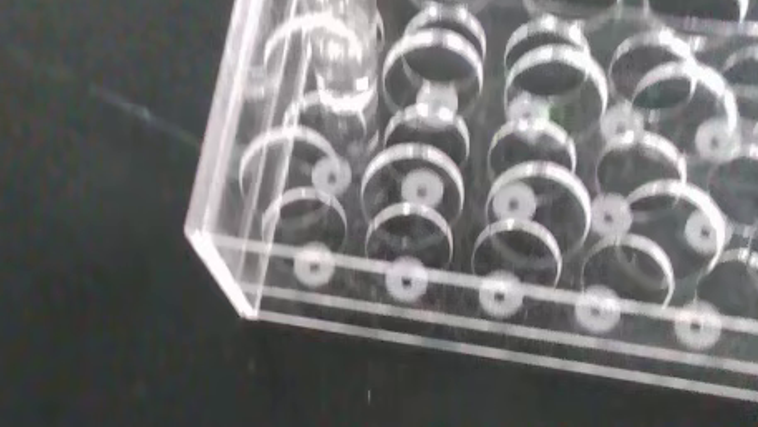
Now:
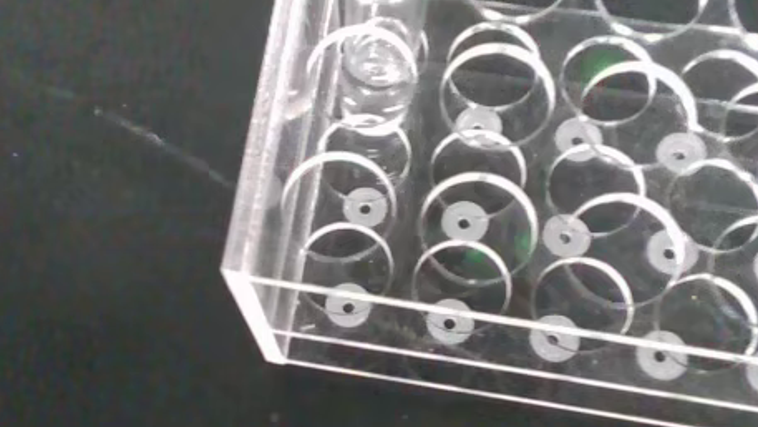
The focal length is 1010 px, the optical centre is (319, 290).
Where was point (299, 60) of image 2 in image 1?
[260, 43]
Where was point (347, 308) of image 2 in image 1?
[313, 267]
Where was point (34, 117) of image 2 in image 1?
[34, 94]
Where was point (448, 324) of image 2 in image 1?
[405, 283]
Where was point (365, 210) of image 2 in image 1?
[332, 179]
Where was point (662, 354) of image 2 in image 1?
[597, 308]
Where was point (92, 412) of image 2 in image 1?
[86, 361]
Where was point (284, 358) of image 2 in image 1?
[256, 313]
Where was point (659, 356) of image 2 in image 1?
[595, 309]
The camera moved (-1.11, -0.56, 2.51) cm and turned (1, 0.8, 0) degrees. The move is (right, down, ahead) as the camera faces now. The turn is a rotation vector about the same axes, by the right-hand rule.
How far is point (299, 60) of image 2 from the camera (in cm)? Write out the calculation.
Same point in image 1: (260, 43)
Lens distortion: small
Without the rotation = (260, 43) rotated by (-1, -0.8, 0) degrees = (246, 61)
Shift in x = 246 - 299 = -53 px
Pixels from centre = 246 - 319 = -73 px
Depth = (focal length · move right - pixels from centre · move ahead) / shift = (1010 · (-1.11) - (-73) · 2.51) / (-53) = (-1121.1 - (-183.23)) / (-53) = -937.87 / (-53) = 17.7 cm
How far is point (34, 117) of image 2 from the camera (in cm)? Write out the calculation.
Same point in image 1: (34, 94)
Lens distortion: small
Without the rotation = (34, 94) rotated by (-1, -0.8, 0) degrees = (20, 111)
Shift in x = 20 - 34 = -14 px
Pixels from centre = 20 - 319 = -299 px
Depth = (focal length · move right - pixels from centre · move ahead) / shift = (1010 · (-1.11) - (-299) · 2.51) / (-14) = (-1121.1 - (-750.49)) / (-14) = -370.61 / (-14) = 26.5 cm
